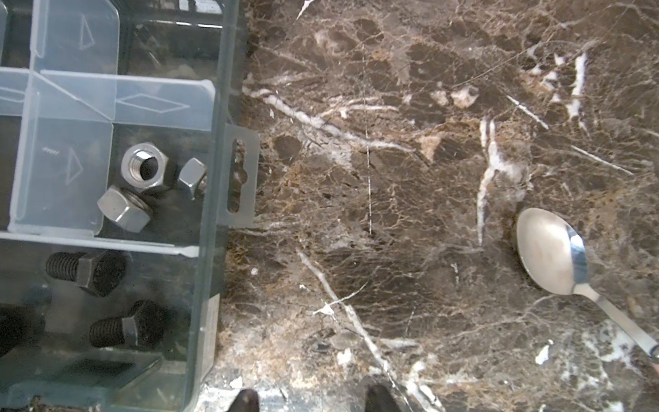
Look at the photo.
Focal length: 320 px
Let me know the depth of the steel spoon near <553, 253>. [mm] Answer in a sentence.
The steel spoon near <553, 253> lies at roughly 177mm from the camera.
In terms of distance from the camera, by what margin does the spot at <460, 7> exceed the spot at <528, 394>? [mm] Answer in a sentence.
Behind the spot at <528, 394>, at a greater camera distance, sits the spot at <460, 7>, by 28mm.
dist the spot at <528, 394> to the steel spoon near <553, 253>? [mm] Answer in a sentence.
The segment joining the spot at <528, 394> and the steel spoon near <553, 253> has a length of 75mm.
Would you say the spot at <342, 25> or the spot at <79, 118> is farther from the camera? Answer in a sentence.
Between the spot at <342, 25> and the spot at <79, 118>, the object deeper in the scene is the spot at <342, 25>.
